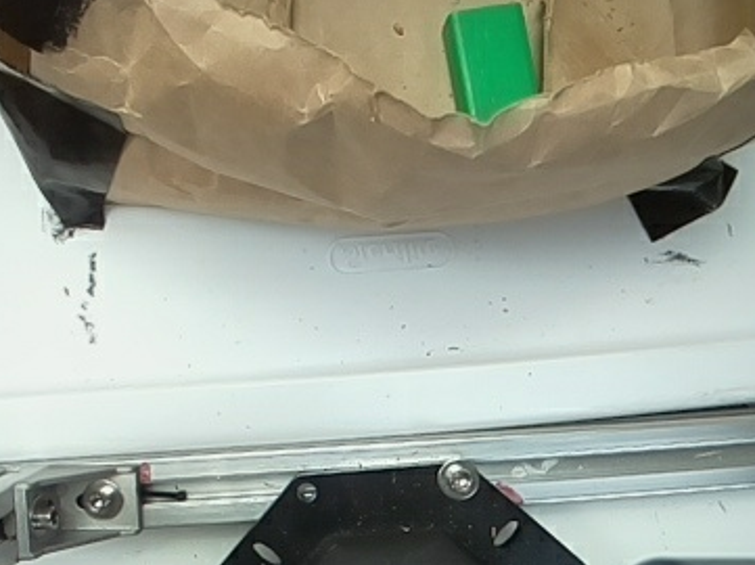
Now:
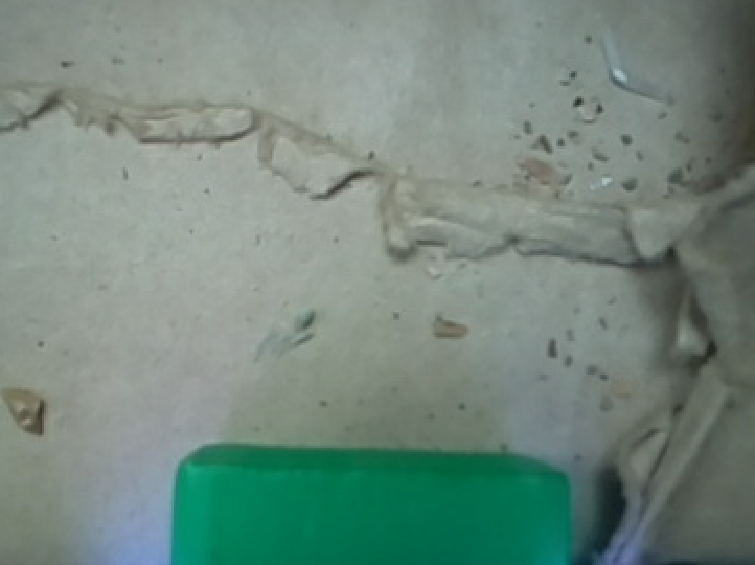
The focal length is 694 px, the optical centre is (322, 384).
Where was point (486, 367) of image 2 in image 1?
[503, 1]
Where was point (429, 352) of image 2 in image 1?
[490, 1]
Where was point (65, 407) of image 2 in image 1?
[413, 33]
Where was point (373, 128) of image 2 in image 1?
out of view
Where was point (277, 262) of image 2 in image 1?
out of view
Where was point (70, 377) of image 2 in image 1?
[412, 26]
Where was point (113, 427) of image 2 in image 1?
[425, 34]
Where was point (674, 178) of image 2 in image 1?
out of view
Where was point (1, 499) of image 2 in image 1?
[403, 57]
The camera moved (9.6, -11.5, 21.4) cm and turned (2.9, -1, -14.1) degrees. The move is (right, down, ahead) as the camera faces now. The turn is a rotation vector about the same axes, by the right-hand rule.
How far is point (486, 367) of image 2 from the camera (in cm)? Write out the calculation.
Same point in image 1: (503, 1)
Lens distortion: too large to triangulate
Estimated depth ≈ 6.1 cm
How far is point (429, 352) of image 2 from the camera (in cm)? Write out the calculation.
Same point in image 1: (490, 1)
Lens distortion: too large to triangulate
Estimated depth ≈ 6.1 cm
